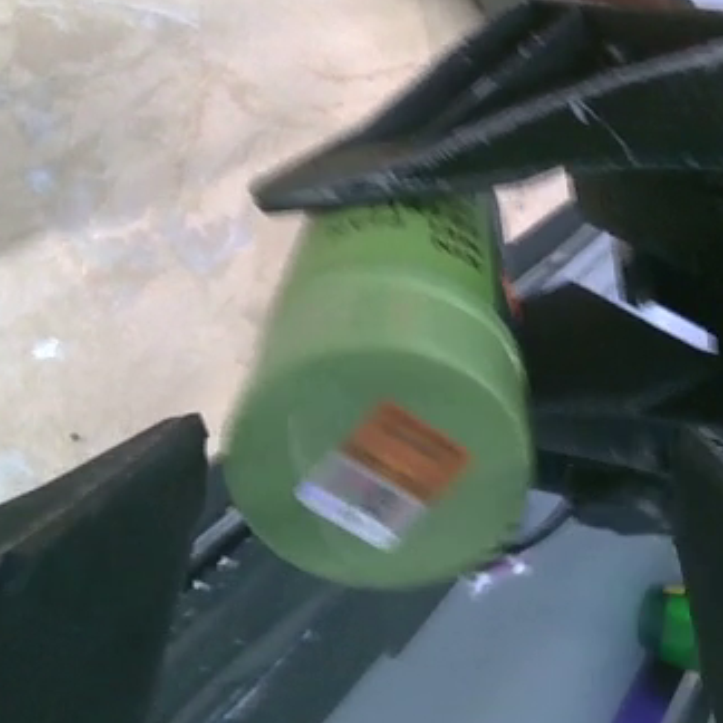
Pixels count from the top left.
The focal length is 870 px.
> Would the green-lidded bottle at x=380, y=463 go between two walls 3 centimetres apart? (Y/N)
N
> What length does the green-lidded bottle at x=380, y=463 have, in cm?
roughly 7.0 centimetres
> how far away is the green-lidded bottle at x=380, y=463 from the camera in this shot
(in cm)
roughly 13.9 centimetres
